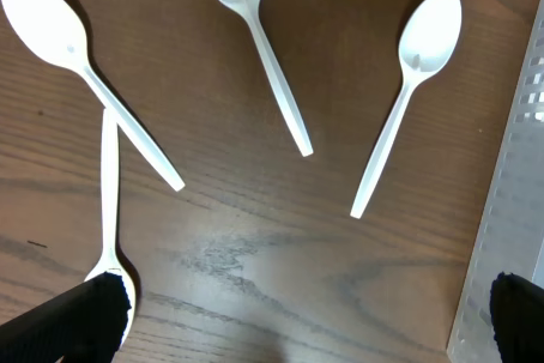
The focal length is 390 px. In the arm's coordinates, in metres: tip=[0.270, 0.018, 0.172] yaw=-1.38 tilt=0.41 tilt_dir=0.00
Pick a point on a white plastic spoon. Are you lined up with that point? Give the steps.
White plastic spoon: at (44, 20)
Spot straight below the gripper: (282, 189)
Error right in the picture ≈ -0.155 m
Error up in the picture ≈ 0.111 m
Picture right, in the arm's axes = (cos(yaw), sin(yaw)) = (cos(-1.38), sin(-1.38)) = (0.190, -0.982)
Picture up, in the arm's axes = (-sin(yaw), cos(yaw)) = (0.982, 0.190)
Move = error right × picture right + error up × picture up = -0.155 × (0.190, -0.982) + 0.111 × (0.982, 0.190) = (0.080, 0.173) m
New position = tip + move = (0.270, 0.018) + (0.080, 0.173) = (0.350, 0.191) m
Distance to move = √(0.080² + 0.173²) = 0.191 m
Lined up (within 0.02 m)? 0.191 ≥ 0.02, so no
